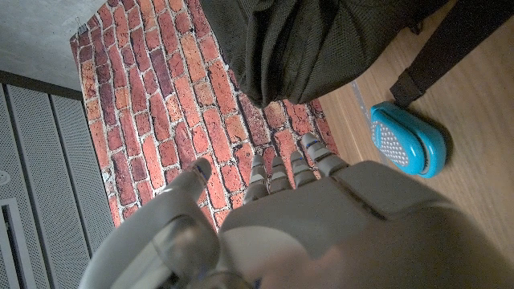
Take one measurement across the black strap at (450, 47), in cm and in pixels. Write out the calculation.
Real size ≈ 2.7 cm
Endpoints: (435, 30), (460, 58)
Size in the image = √((460 - 435)² + (58 - 30)²) = 38 px
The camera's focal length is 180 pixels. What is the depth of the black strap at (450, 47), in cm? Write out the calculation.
Depth = focal length × real size / size in the image = 180 × 2.7 / 38 = 12.8 cm
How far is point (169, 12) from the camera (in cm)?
71.8
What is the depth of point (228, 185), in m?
0.601
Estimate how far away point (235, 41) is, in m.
0.237
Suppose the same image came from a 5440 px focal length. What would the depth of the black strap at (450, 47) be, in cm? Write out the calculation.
Depth = focal length × real size / size in the image = 5440 × 2.7 / 38 = 386.5 cm
